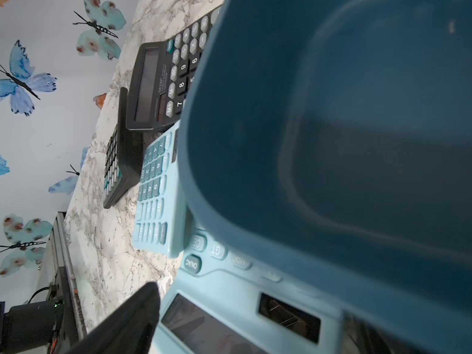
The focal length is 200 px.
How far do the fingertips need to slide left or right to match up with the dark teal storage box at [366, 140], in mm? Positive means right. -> 63
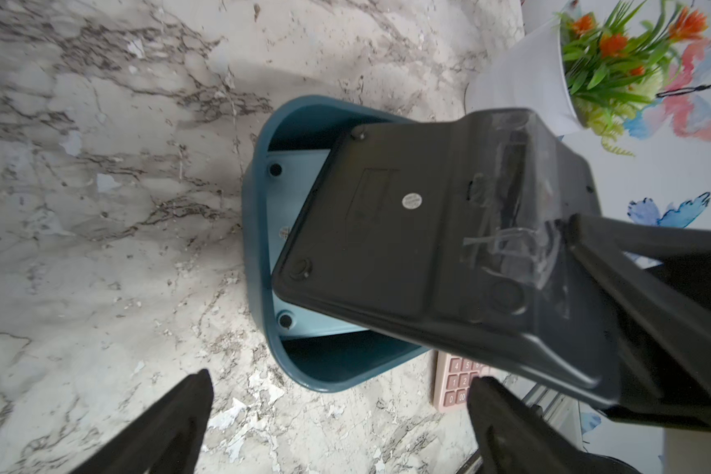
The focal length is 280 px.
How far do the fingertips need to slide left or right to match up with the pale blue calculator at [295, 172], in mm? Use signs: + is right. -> -28
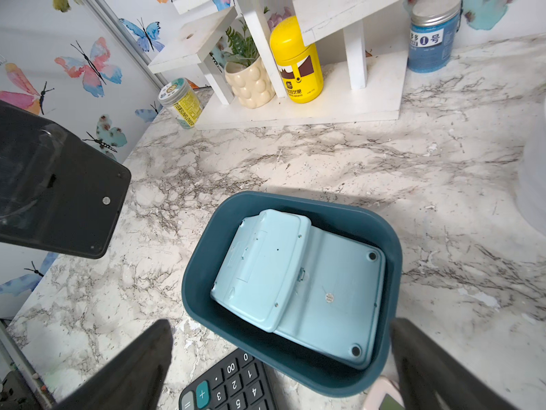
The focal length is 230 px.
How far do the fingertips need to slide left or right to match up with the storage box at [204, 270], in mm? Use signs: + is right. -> -101
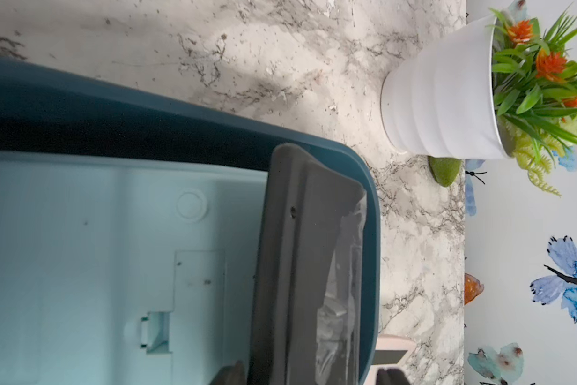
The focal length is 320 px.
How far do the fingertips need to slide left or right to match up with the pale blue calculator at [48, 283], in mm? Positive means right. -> -92
